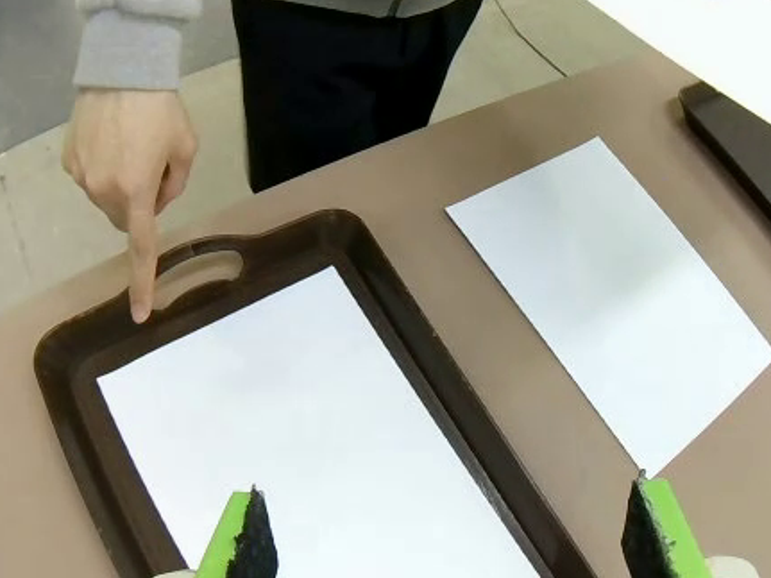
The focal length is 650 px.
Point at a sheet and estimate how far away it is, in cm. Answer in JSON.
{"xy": [644, 330], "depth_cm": 57.0}
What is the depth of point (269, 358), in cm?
48.1
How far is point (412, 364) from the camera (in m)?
0.503
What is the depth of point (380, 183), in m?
0.581
